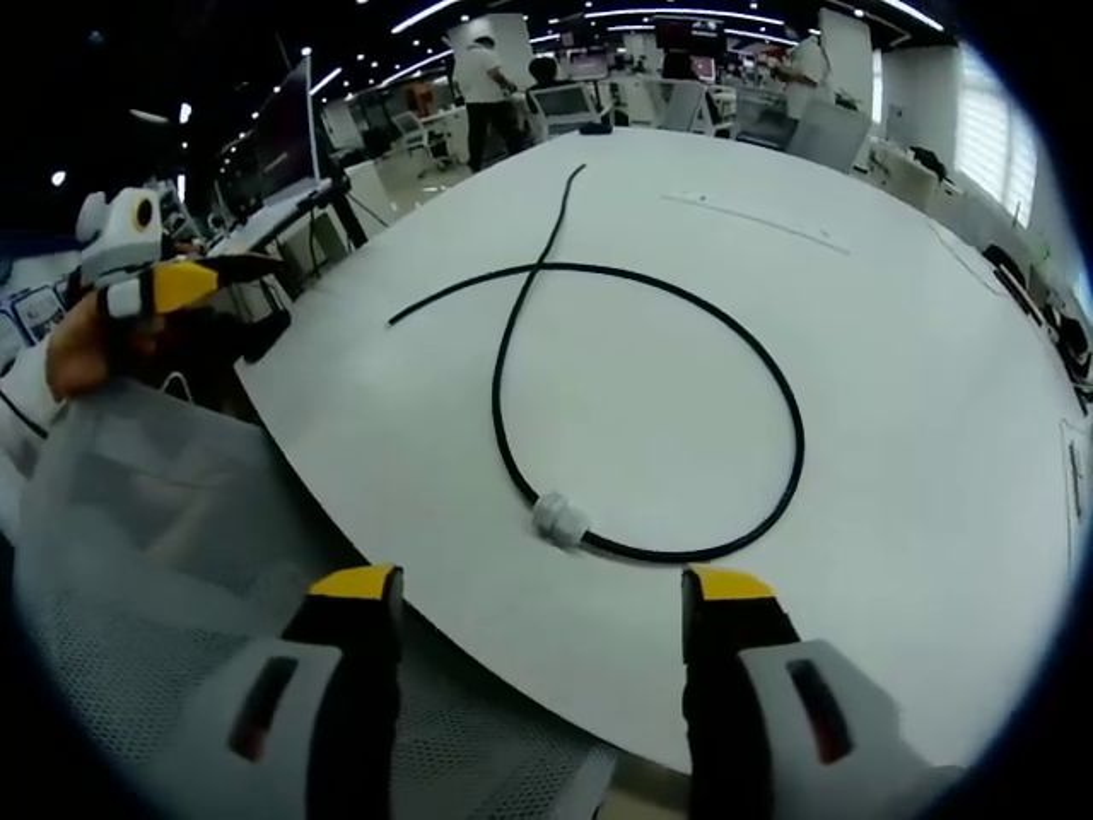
- I'm wondering whether the pale gland at [559, 518] is less wide than 20 mm.
- No
- Estimate the camera's range to the pale gland at [559, 518].
- 192 mm
